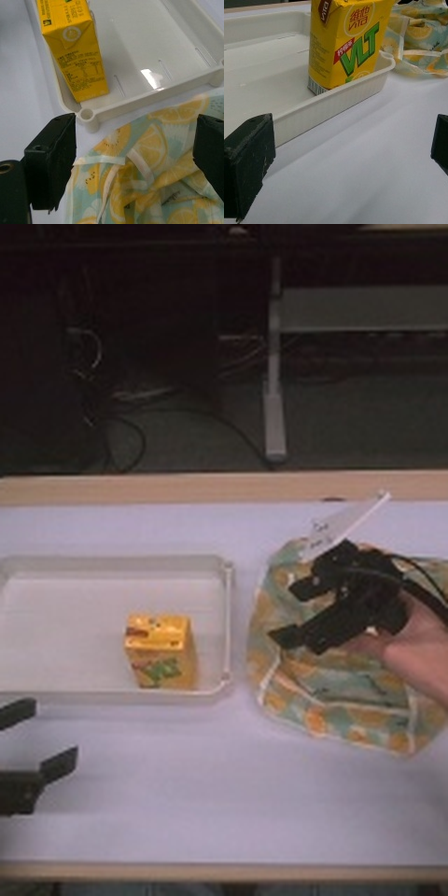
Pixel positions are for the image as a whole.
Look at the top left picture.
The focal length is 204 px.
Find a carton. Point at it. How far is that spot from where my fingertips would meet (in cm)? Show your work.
Where the fingertips would meet: pixel (131, 123), depth ~ 11.2 cm
Carton: pixel (73, 51), depth ~ 18.1 cm
Ahead = object depth - fingertip depth = 18.1 - 11.2 = 6.9 cm
Right of the fingertips ~ -4.7 cm
Down from the fingertips ~ -6.0 cm
Total distance = sqrt(ahead**2 + right**2 + down**2) = sqrt(6.9**2 + (-4.7)**2 + (-6.0)**2) = 10.3 cm
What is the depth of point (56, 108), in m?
0.251
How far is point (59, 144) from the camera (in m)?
0.075
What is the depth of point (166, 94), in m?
0.228
